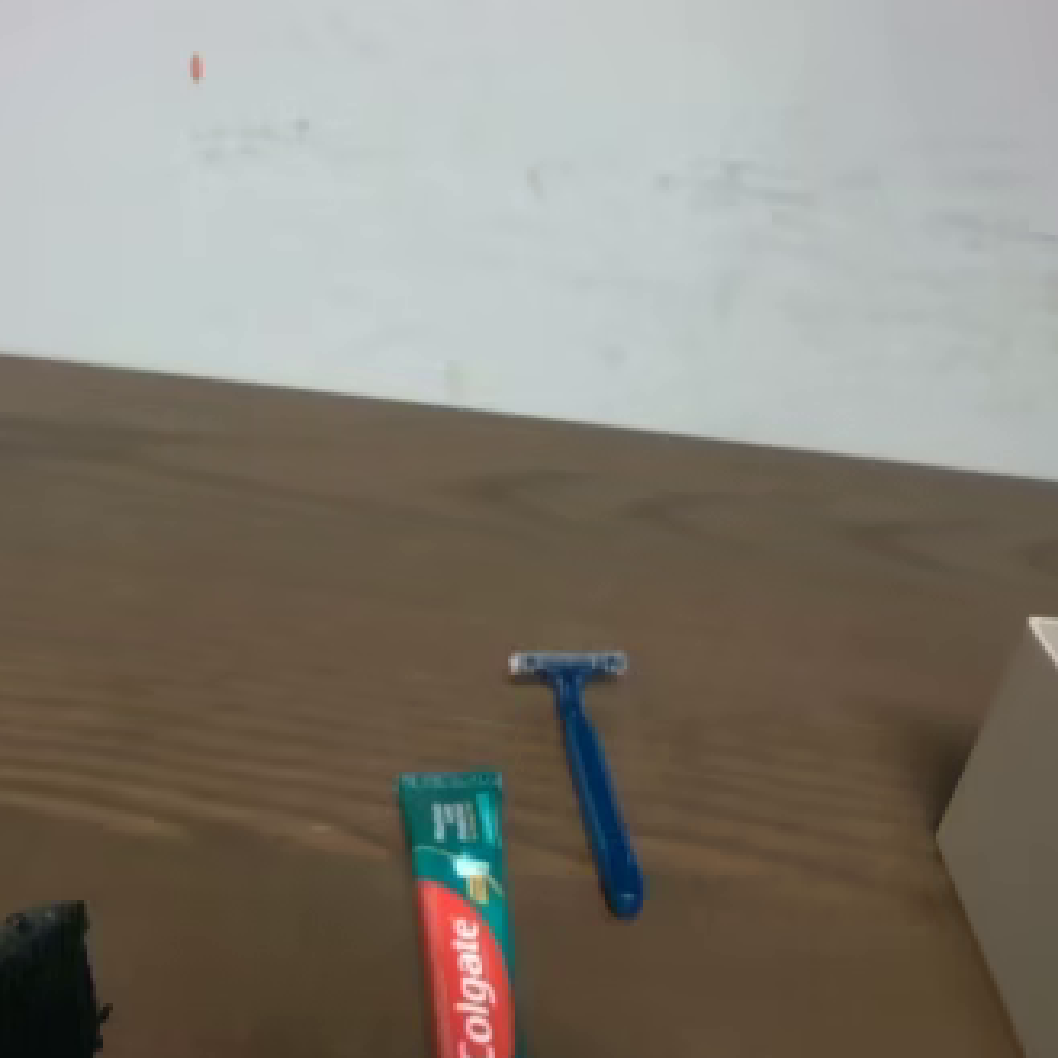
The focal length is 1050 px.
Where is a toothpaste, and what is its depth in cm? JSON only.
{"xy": [448, 802], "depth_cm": 32.6}
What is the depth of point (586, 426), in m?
0.619
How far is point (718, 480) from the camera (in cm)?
57.9
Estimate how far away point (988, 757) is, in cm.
31.9
